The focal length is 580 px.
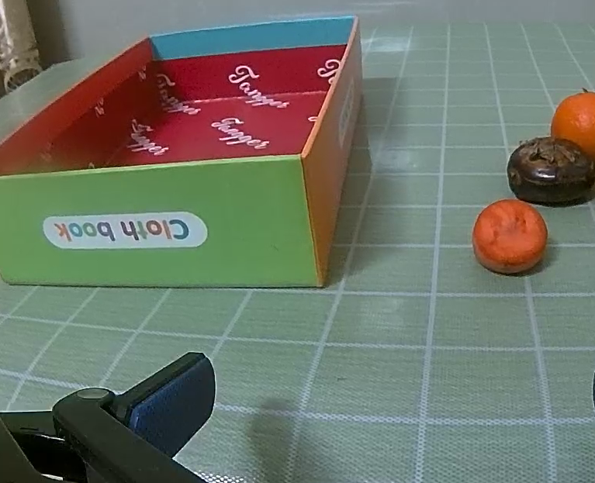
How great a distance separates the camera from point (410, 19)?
600mm

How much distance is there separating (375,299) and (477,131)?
0.167m

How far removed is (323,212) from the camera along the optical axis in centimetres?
23.4

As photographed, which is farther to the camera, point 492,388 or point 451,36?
point 451,36

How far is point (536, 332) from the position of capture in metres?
0.186

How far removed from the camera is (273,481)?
155 mm

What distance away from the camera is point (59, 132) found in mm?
315

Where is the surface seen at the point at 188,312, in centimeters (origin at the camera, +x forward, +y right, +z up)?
(22.5, -4.4, -2.8)

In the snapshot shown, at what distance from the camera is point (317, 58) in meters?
0.404

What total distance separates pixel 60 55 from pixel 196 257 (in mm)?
657

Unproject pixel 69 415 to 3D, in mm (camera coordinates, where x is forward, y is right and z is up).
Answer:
(92, -40, -30)

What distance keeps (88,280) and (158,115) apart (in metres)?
0.209

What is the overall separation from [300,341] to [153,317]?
0.206 ft

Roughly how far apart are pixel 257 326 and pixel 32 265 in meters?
0.115

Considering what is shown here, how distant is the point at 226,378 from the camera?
19.3 centimetres

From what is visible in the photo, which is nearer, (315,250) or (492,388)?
(492,388)

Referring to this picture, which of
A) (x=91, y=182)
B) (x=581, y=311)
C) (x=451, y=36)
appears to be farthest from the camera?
(x=451, y=36)

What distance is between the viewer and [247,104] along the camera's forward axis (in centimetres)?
41.4

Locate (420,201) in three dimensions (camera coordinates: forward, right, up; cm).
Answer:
(27.4, 5.9, 1.9)

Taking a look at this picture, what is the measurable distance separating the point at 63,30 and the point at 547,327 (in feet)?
2.481

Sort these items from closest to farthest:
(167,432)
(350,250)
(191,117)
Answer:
(167,432)
(350,250)
(191,117)

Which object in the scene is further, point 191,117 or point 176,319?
point 191,117

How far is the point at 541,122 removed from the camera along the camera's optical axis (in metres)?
0.333
